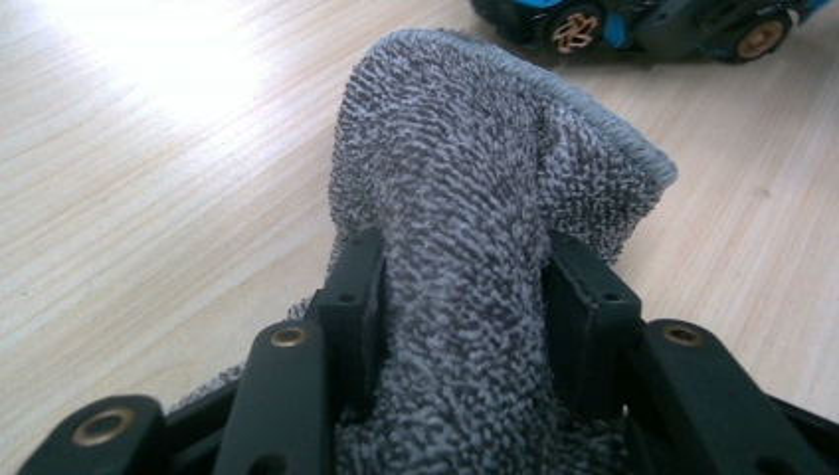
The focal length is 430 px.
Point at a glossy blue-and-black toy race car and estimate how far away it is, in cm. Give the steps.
Position in the image: (735, 30)
Opposite edges: (499, 31), (786, 31)
Size in pixels = 786 − 499 = 287 px
Real size ≈ 11.9 cm
Distance = focal length × real size ÷ size in pixels = 430 × 11.9 ÷ 287 = 17.8 cm
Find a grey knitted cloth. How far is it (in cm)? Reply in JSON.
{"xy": [485, 159], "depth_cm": 8.6}
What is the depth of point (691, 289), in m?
0.131
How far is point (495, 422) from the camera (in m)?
0.066
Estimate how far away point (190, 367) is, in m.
0.115
